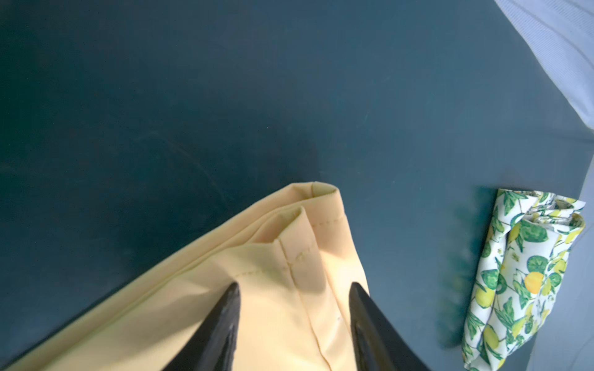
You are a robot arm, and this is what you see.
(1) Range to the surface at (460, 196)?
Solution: 18.0 cm
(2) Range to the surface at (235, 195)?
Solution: 9.4 cm
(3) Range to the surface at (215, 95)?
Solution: 8.4 cm
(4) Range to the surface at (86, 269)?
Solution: 7.5 cm
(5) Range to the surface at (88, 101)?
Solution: 6.8 cm
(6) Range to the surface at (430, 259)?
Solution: 17.5 cm
